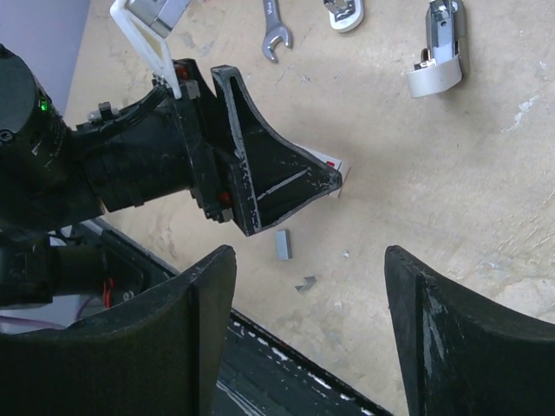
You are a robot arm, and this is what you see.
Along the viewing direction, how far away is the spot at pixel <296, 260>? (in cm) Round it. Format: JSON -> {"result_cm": 34}
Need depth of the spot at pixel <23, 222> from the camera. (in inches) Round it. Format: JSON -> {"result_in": 8}
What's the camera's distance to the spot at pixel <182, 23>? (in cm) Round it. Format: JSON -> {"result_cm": 47}
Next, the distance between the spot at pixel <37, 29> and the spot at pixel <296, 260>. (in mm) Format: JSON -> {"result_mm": 599}
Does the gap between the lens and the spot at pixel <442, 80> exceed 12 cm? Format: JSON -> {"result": true}
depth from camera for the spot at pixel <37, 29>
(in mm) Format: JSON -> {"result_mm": 639}
